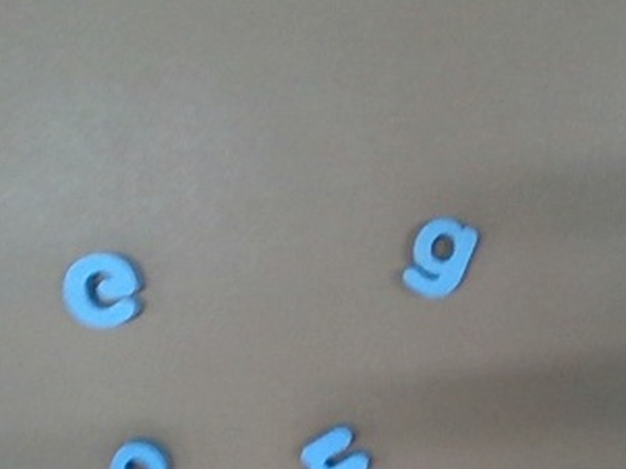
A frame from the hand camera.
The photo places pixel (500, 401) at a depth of 34.4 centimetres.
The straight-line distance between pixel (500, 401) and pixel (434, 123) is 12.3 centimetres.
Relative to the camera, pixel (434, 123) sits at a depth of 34.1 centimetres.
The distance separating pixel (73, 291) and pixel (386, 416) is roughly 14.6 centimetres.
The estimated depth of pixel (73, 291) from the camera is 35.1 centimetres.
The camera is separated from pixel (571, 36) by 33.5 centimetres.
